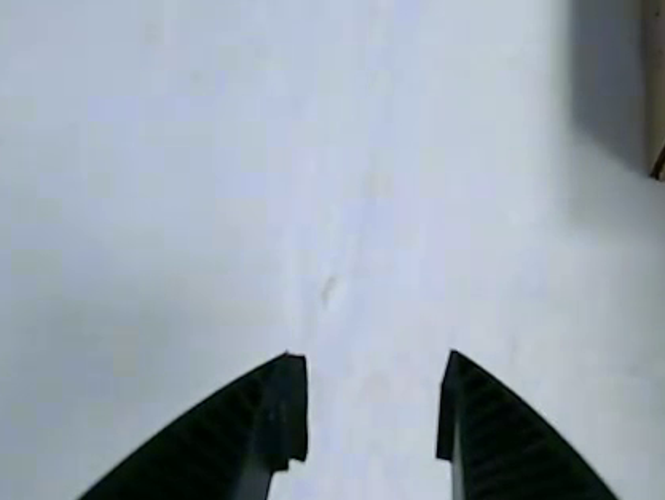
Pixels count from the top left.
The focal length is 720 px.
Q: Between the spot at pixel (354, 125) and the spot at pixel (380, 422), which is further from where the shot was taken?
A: The spot at pixel (354, 125)
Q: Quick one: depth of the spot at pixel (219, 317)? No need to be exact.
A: 27 cm
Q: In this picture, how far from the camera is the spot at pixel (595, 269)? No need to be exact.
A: 26 cm
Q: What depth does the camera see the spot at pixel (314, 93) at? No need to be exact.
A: 30 cm
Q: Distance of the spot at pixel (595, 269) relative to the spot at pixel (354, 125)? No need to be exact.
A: 11 cm
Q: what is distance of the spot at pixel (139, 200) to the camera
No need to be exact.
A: 29 cm
